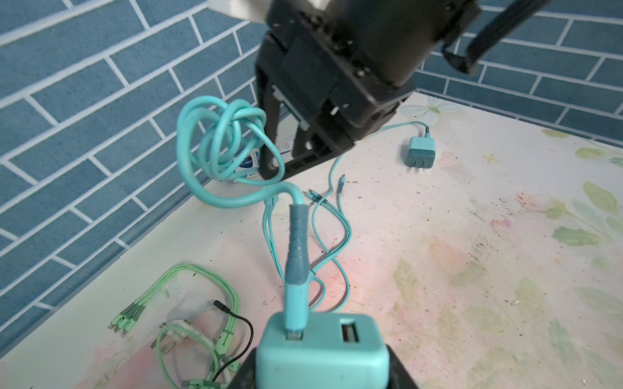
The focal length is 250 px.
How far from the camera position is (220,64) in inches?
17.31

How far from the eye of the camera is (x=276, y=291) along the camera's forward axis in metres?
0.326

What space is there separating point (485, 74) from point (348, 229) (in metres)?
0.429

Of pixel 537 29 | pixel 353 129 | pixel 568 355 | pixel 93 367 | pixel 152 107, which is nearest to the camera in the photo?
pixel 353 129

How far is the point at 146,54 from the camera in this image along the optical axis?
35.8 cm

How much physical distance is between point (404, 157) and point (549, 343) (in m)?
0.294

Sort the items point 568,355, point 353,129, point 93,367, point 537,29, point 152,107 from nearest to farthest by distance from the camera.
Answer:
point 353,129, point 568,355, point 93,367, point 152,107, point 537,29

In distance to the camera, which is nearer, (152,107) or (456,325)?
(456,325)

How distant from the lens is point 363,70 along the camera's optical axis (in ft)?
0.399

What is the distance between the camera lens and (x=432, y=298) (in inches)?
11.38

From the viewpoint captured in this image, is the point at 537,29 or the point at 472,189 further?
the point at 537,29

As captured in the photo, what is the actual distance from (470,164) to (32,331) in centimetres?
71.6

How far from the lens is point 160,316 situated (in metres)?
0.329

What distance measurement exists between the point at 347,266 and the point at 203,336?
0.644 ft

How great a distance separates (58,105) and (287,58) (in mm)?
349

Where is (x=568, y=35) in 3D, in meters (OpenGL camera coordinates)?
(0.408, 0.234, -0.401)

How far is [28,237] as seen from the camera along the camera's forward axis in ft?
1.096

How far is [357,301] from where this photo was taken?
301 millimetres

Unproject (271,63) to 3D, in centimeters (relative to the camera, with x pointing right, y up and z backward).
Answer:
(-2.1, 6.2, -13.4)

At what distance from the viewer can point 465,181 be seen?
1.272 ft

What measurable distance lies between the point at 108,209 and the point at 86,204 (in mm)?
29

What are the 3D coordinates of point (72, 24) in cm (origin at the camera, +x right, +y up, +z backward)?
(-26.4, 17.5, -29.7)

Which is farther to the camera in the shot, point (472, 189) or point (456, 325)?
point (472, 189)
